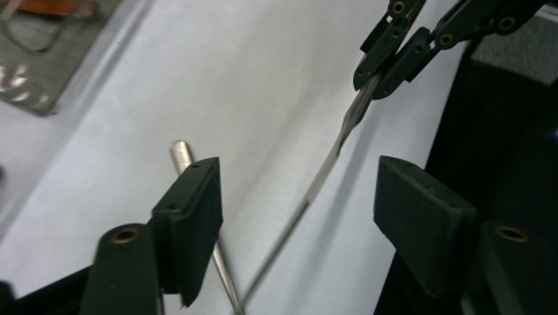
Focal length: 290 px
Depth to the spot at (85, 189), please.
About 199 millimetres

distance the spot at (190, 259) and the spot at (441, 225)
About 61 millimetres

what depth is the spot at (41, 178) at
About 200 millimetres

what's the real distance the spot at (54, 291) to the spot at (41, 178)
About 187 millimetres

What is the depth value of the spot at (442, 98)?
About 219 millimetres

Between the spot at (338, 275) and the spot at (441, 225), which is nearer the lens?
The spot at (441, 225)

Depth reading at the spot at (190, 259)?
About 72 millimetres

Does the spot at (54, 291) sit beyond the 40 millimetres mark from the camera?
Yes

